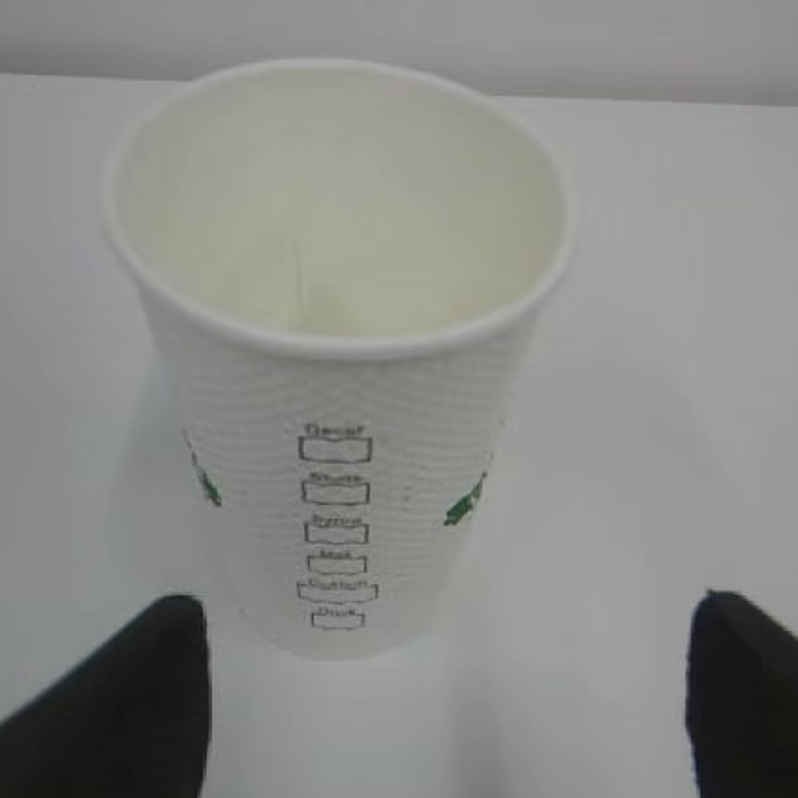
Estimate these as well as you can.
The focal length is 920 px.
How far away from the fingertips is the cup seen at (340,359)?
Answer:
Distance is 0.046 m.
